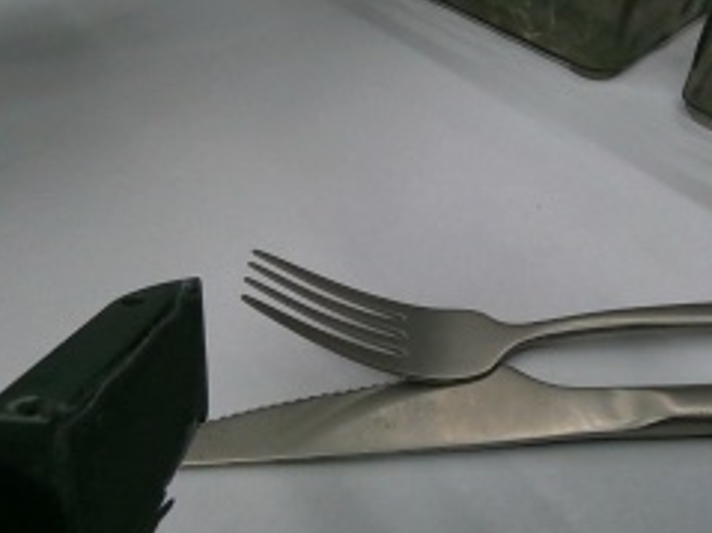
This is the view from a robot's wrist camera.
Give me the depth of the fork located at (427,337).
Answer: roughly 158 millimeters
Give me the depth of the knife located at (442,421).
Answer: roughly 144 millimeters
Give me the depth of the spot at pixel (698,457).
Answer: roughly 132 millimeters
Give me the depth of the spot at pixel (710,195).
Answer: roughly 179 millimeters
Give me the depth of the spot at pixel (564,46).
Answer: roughly 221 millimeters
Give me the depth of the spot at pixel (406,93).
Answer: roughly 228 millimeters
